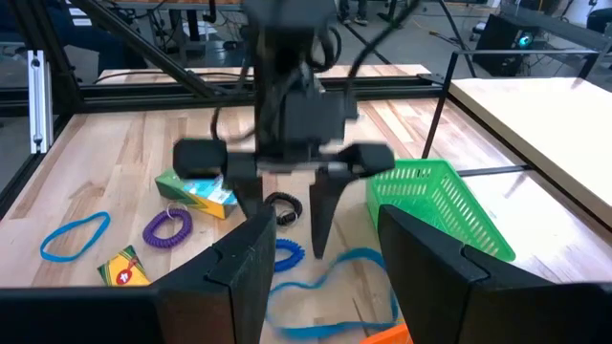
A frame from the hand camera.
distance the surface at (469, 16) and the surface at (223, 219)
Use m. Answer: 4.816 meters
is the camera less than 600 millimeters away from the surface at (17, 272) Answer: yes
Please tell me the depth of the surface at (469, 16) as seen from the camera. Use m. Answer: 4.080 meters
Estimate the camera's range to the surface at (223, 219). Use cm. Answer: 37.0 centimeters
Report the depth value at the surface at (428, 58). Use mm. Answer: 3057 millimeters
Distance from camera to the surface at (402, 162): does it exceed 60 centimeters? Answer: no
